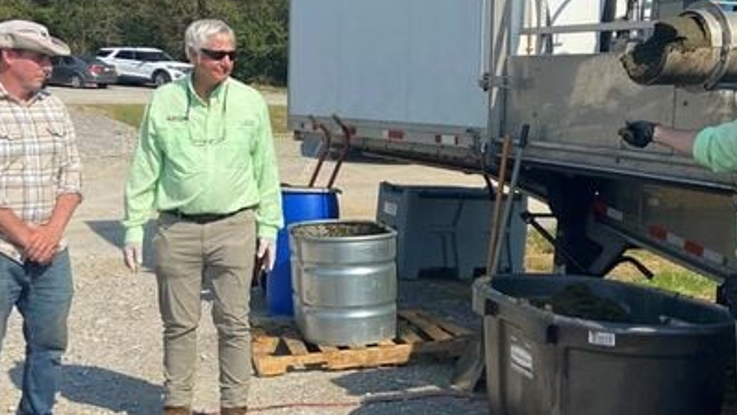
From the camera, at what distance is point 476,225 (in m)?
9.41

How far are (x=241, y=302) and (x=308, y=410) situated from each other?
817mm

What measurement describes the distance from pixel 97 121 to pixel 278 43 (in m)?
23.2

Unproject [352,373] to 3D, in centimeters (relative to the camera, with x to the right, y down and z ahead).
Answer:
(-9, 97, 669)

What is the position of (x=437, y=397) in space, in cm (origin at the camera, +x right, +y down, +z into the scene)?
(37, 102, 614)

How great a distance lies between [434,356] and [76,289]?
12.2ft

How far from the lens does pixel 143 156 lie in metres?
5.34

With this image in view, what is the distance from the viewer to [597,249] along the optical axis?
6.49 meters

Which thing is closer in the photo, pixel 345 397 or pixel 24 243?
pixel 24 243

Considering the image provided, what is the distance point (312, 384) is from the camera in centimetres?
646

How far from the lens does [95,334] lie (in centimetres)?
776

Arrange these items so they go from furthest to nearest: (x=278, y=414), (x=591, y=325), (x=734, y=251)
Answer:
(x=278, y=414)
(x=734, y=251)
(x=591, y=325)

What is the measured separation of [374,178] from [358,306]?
11.6 m

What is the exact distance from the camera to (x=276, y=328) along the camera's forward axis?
7375mm

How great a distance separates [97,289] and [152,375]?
109 inches

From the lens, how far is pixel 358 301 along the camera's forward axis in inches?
270

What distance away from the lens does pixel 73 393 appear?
633 cm

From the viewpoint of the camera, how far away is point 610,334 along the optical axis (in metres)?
4.15

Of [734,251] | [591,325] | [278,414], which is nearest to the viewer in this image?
[591,325]

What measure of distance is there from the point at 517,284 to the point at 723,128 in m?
1.39

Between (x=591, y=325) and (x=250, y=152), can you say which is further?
(x=250, y=152)

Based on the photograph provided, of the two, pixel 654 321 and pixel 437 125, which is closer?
pixel 654 321

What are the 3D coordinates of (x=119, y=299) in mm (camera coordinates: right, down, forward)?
(-1922, 710, 8973)
